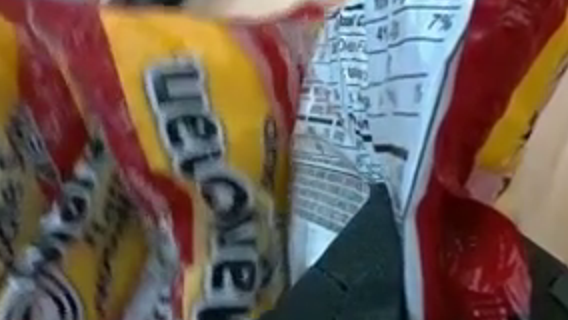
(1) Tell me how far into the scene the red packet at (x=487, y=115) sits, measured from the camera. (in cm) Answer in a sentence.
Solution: The red packet at (x=487, y=115) appears at a camera distance of 8.5 centimeters.
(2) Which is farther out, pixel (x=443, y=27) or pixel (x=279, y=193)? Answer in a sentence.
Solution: Comparing pixel (x=279, y=193) and pixel (x=443, y=27), the more distant object is pixel (x=279, y=193).
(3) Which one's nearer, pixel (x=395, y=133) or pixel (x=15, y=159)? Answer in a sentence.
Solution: Between pixel (x=395, y=133) and pixel (x=15, y=159), the one that comes first in depth is pixel (x=395, y=133).
